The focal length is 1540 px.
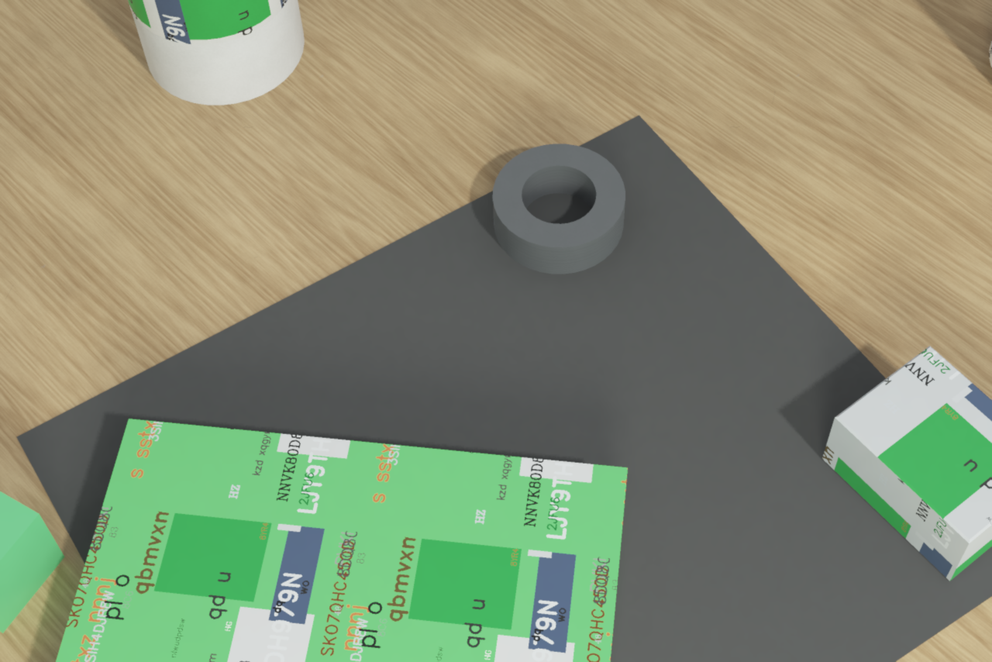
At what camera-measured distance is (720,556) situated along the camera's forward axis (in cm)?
58.4

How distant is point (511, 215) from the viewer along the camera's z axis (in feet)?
2.15

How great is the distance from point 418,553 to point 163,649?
3.75 inches

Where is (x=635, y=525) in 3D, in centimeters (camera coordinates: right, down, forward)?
(5.4, 7.5, 59.3)

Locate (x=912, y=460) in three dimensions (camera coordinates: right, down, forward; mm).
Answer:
(154, 48, 568)

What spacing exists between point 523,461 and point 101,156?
26.5 cm

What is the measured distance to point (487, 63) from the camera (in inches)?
28.79

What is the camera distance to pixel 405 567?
55.2 cm

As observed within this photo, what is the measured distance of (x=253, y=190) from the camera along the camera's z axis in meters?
0.69

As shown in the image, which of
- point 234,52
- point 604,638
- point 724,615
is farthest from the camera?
point 234,52

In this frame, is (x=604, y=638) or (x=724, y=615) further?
(x=724, y=615)

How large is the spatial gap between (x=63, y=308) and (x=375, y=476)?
17.5 cm

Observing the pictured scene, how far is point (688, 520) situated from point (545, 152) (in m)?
0.18

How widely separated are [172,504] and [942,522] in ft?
0.92

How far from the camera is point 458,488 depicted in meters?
0.57

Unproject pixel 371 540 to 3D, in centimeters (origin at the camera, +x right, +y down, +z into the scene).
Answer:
(-4.5, 7.6, 55.9)

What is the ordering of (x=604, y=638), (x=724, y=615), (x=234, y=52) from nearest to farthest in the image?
(x=604, y=638)
(x=724, y=615)
(x=234, y=52)

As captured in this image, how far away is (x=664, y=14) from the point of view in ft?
2.45

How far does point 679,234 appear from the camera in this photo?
2.199 feet

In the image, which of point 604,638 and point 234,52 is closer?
point 604,638

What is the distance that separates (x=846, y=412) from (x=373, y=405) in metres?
0.19

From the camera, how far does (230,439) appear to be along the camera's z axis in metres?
0.58
